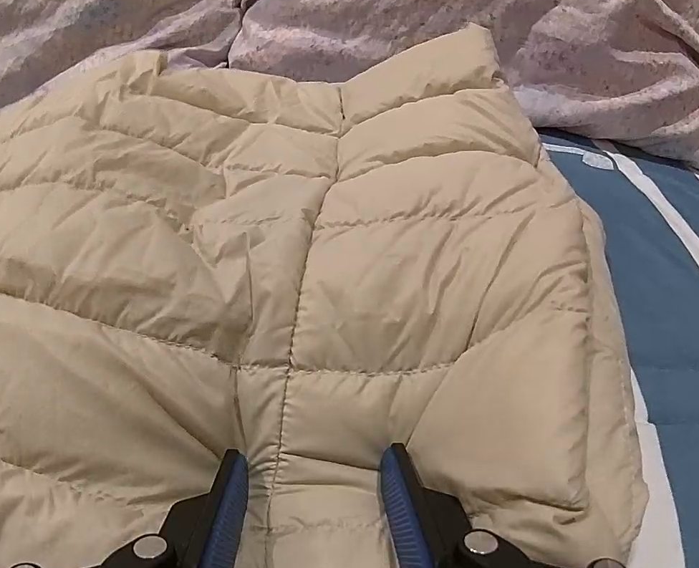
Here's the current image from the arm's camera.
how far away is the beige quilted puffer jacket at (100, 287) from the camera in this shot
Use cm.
11.3 cm
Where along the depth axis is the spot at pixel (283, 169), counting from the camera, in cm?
16.9 cm
